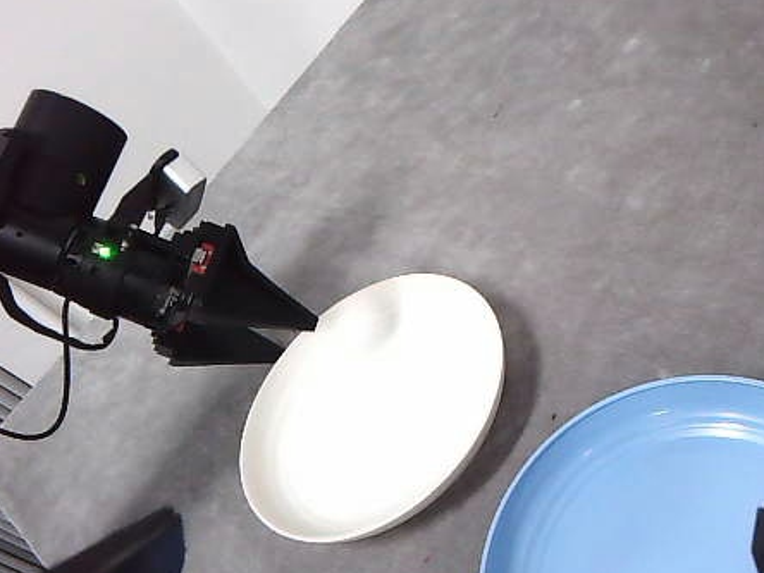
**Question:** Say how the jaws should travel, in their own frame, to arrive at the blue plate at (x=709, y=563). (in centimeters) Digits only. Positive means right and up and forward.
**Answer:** (11.1, -15.1, 19.3)

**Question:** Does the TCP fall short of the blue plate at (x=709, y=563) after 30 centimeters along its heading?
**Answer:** nope

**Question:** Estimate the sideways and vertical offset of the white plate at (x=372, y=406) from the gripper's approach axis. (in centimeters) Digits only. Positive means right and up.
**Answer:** (-6.4, -15.4)

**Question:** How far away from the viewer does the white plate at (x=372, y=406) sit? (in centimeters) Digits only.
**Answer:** 51.9

